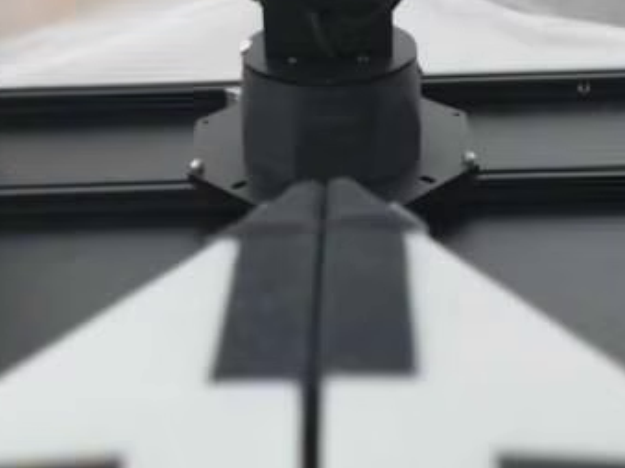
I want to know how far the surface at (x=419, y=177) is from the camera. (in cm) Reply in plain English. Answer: The camera sees the surface at (x=419, y=177) at a depth of 80.0 centimeters.
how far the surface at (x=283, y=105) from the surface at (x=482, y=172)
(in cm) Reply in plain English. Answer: The straight-line distance between the surface at (x=283, y=105) and the surface at (x=482, y=172) is 17.3 centimeters.
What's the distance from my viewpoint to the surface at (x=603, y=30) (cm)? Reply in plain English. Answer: The distance between the lens and the surface at (x=603, y=30) is 104.8 centimeters.
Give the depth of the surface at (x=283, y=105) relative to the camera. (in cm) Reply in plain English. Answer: From the viewpoint of this photo, the surface at (x=283, y=105) is 74.4 centimeters away.
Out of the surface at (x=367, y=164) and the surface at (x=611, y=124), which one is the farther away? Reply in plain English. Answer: Out of the surface at (x=367, y=164) and the surface at (x=611, y=124), the one further from the camera is the surface at (x=611, y=124).
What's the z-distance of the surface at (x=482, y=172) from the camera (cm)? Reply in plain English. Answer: Measured from the camera, the surface at (x=482, y=172) is 83.8 centimeters away.
